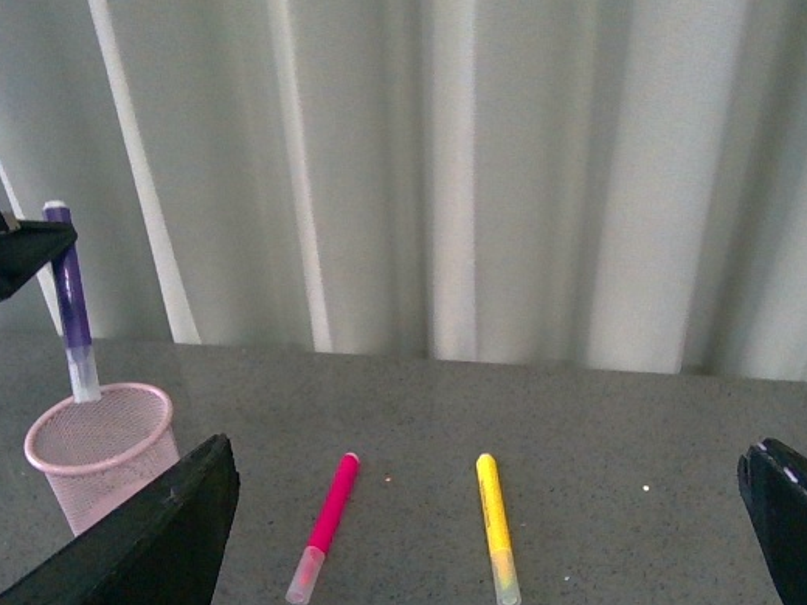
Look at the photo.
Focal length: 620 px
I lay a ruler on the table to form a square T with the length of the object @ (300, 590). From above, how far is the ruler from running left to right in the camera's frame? 13°
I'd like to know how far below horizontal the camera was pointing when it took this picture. 26°
